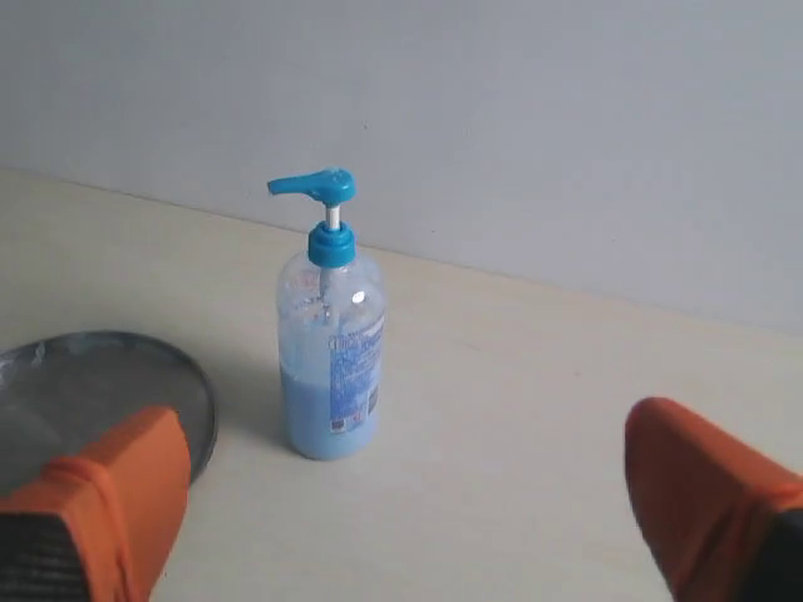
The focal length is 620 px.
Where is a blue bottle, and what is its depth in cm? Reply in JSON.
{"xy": [330, 364], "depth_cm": 47.8}
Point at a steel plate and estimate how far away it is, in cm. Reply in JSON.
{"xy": [89, 371], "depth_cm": 60.8}
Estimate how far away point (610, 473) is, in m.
0.108
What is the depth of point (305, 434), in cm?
53.6
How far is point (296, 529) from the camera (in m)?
0.501
